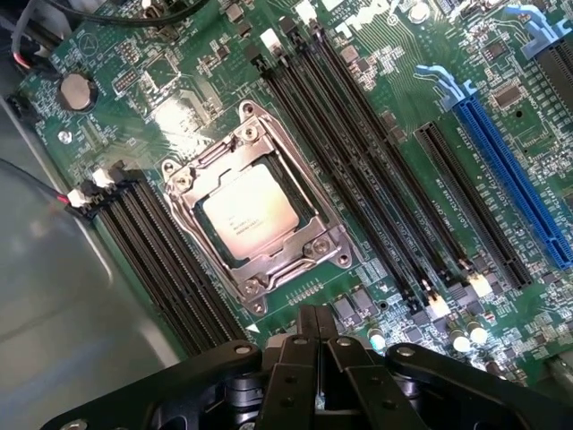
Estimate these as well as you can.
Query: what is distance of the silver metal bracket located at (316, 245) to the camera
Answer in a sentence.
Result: In this image, the depth of the silver metal bracket located at (316, 245) is roughly 18.2 cm.
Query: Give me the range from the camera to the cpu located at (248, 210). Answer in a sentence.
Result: The estimated depth of the cpu located at (248, 210) from the camera is 18.6 cm.
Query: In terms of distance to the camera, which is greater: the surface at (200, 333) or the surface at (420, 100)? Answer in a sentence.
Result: In this photo, of the surface at (200, 333) and the surface at (420, 100), the more distant one is the surface at (200, 333).
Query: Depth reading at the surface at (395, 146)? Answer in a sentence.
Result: The range from the camera to the surface at (395, 146) is 17.1 cm.
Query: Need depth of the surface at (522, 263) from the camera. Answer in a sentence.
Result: The range from the camera to the surface at (522, 263) is 16.3 cm.
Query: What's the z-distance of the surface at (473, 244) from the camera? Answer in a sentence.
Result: The range from the camera to the surface at (473, 244) is 17.3 cm.
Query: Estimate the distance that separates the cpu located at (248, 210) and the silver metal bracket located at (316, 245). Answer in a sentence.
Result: The straight-line distance between the cpu located at (248, 210) and the silver metal bracket located at (316, 245) is 4.0 cm.
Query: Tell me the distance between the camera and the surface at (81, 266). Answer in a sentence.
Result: Looking through the camera, the surface at (81, 266) is about 19.3 cm away.
